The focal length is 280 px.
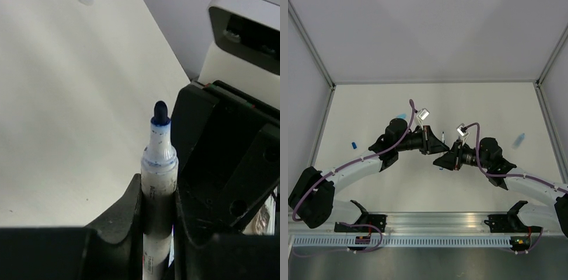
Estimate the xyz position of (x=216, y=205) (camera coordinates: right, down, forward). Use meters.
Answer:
(0.042, 0.036, 0.147)

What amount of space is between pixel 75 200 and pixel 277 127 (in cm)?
27.5

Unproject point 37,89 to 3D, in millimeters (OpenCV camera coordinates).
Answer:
(-124, -61, 345)

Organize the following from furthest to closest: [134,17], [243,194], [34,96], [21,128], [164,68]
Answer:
[164,68], [134,17], [34,96], [21,128], [243,194]

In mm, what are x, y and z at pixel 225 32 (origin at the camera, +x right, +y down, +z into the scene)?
(40, -51, 127)

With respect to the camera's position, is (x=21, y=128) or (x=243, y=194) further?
(x=21, y=128)

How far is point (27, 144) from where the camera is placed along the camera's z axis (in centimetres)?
31.8

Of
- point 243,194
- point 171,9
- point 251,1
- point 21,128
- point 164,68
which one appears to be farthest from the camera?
point 171,9

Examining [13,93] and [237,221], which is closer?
[237,221]

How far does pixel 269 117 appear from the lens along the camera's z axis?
0.14m

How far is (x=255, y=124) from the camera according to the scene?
141 millimetres

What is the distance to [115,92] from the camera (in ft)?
1.48

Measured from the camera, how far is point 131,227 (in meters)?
0.08

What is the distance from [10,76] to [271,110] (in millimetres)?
286

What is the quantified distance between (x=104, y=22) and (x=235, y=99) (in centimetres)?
38.4

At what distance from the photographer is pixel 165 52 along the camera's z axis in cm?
61.1

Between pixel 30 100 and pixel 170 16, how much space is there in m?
0.45

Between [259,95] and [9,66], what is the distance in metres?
0.28

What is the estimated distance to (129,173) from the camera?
434mm

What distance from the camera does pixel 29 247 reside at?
34mm

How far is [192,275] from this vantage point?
0.175ft

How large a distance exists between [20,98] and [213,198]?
0.26 metres
